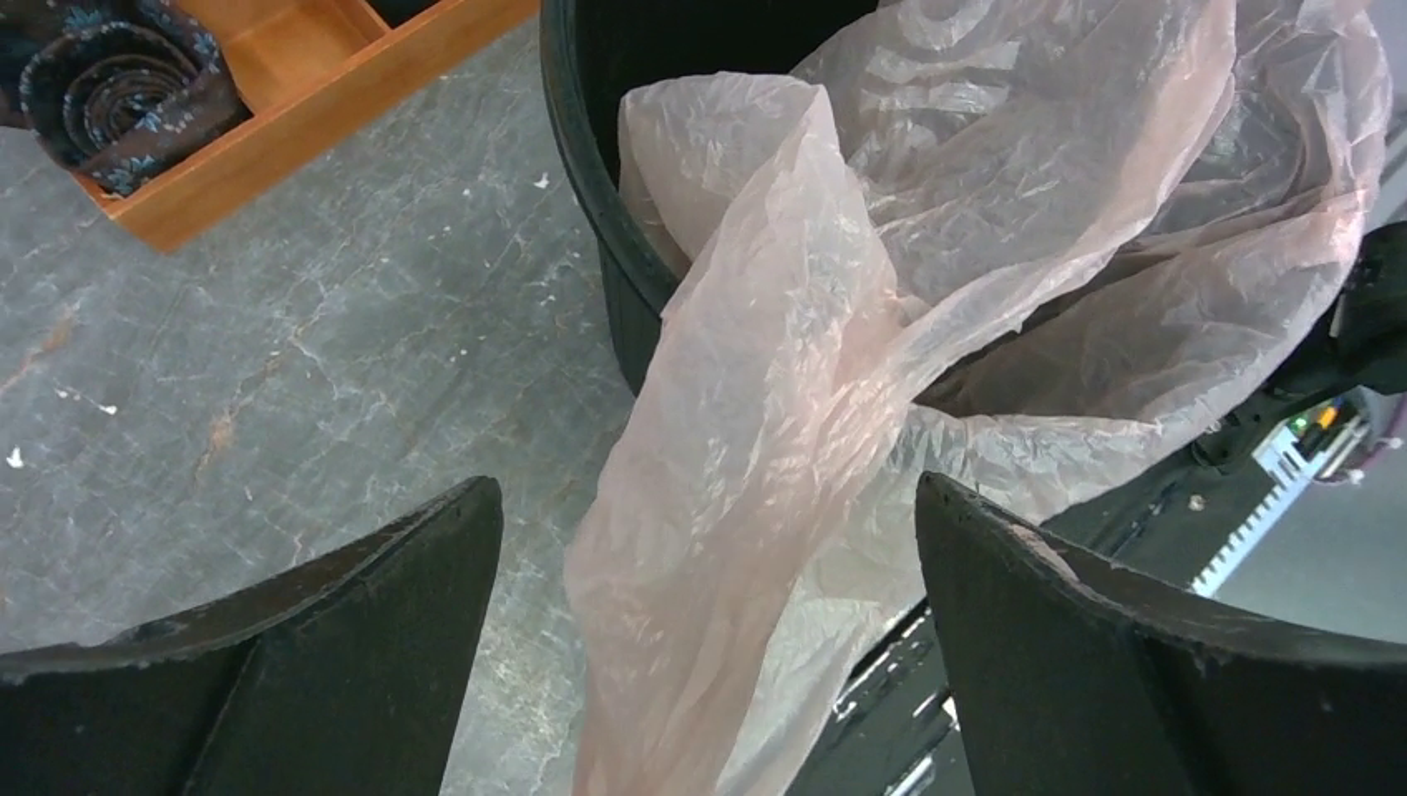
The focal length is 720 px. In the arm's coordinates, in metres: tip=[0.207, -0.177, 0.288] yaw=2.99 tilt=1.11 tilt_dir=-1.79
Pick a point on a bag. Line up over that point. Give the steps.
Bag: at (747, 499)
Spot straight below the gripper: (705, 489)
Error right in the picture ≈ 0.008 m
Error up in the picture ≈ -0.002 m
Picture right, in the arm's axes = (cos(yaw), sin(yaw)) = (cos(2.99), sin(2.99)) = (-0.989, 0.151)
Picture up, in the arm's axes = (-sin(yaw), cos(yaw)) = (-0.151, -0.989)
Move = error right · picture right + error up · picture up = 0.008 · (-0.989, 0.151) + (-0.002) · (-0.151, -0.989) = (-0.008, 0.003) m
Goal = tip + move = (0.207, -0.177) + (-0.008, 0.003) = (0.199, -0.174) m
Distance to move = √((-0.008)² + 0.003²) = 0.009 m
Lined up before the move (within 0.02 m)? 0.009 < 0.02, so yes
